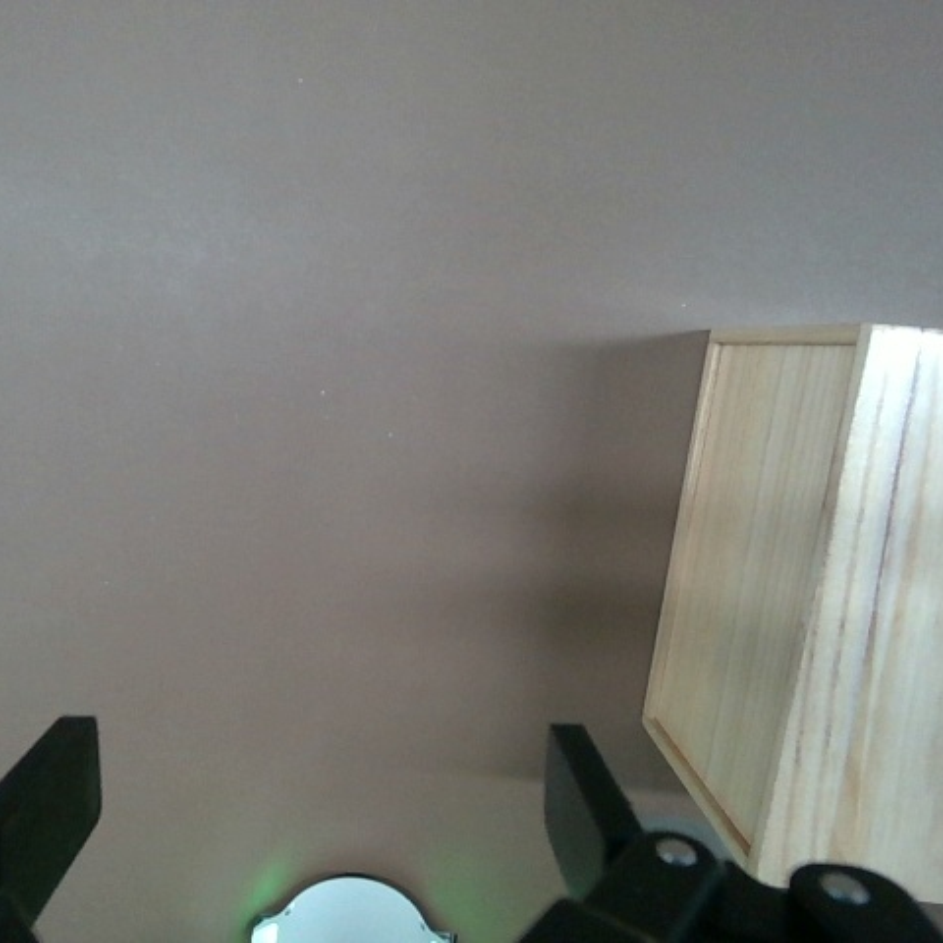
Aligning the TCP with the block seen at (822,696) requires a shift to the right.
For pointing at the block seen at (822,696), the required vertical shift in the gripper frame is down.
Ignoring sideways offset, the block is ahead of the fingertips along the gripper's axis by 27.4 cm.
